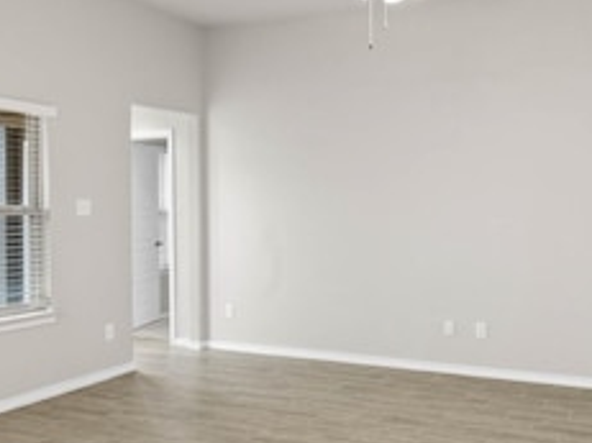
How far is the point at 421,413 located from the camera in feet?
13.9

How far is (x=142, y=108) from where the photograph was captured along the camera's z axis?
5872 millimetres

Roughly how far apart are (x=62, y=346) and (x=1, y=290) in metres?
0.61

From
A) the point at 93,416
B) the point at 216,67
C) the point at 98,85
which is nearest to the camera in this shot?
the point at 93,416

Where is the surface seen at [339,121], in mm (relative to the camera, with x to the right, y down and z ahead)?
(430, -890, 5730)

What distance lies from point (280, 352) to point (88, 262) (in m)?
1.86

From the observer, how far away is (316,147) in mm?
5867

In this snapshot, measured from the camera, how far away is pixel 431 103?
5257 mm

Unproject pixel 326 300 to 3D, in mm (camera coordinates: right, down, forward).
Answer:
(323, 699, 5823)

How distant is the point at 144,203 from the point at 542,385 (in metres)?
4.99

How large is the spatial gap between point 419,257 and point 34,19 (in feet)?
11.0

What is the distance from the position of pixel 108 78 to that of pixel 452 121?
275 centimetres

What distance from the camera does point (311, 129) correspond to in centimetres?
588

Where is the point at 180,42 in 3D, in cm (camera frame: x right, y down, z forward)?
(-99, -165, 612)

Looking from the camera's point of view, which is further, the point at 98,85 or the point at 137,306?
the point at 137,306

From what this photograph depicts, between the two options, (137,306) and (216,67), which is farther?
(137,306)

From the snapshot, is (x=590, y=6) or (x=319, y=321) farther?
(x=319, y=321)

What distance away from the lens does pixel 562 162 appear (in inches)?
184

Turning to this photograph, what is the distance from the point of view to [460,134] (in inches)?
202

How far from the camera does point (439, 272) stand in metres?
5.26

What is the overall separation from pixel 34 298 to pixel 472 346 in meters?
3.31

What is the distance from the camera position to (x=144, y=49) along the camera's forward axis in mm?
5724

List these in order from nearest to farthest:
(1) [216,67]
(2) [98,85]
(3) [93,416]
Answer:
(3) [93,416] < (2) [98,85] < (1) [216,67]
